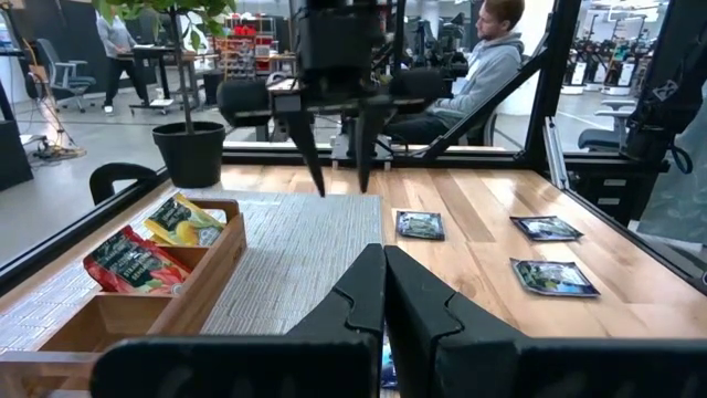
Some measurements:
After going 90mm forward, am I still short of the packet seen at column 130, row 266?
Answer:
yes
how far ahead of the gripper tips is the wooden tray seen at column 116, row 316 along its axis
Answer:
144mm
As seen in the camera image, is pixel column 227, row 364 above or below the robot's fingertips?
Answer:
below
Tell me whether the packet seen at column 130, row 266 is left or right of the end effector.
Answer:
left
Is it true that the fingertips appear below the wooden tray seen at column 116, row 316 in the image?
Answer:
no
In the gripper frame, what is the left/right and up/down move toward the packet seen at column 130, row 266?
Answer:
left by 209mm, down by 105mm
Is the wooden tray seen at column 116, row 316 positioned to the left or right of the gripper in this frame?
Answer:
left
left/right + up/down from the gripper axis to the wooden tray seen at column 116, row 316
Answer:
left by 208mm, down by 133mm
